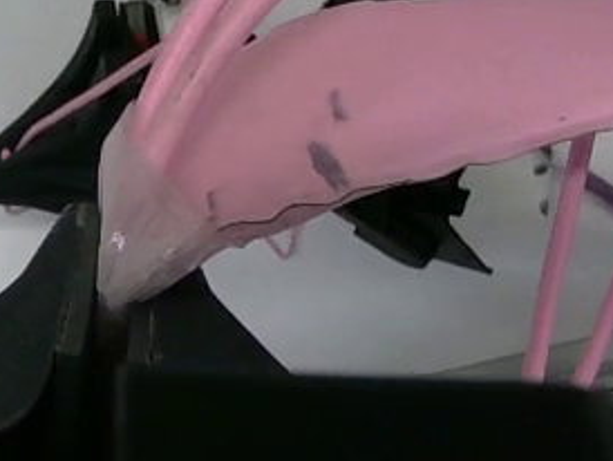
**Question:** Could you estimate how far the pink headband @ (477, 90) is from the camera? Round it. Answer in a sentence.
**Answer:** The distance from the camera to the pink headband @ (477, 90) comes out to 12 centimetres.

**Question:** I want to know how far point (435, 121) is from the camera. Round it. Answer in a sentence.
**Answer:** Seen from the camera, point (435, 121) lies at a depth of 12 centimetres.

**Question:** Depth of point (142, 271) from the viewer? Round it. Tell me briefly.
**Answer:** Point (142, 271) sits 11 centimetres from the camera.

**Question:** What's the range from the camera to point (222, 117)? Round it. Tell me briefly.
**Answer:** The depth of point (222, 117) is 11 centimetres.

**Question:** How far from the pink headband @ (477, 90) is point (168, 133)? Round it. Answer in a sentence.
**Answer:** The real-world distance between point (168, 133) and the pink headband @ (477, 90) is approximately 4 centimetres.

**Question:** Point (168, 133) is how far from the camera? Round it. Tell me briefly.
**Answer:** Along the camera's viewing axis, point (168, 133) is 11 centimetres out.

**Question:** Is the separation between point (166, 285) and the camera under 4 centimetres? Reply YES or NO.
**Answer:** NO.

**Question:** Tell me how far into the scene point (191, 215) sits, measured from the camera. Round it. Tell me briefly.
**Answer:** From the lens, point (191, 215) is about 11 centimetres away.

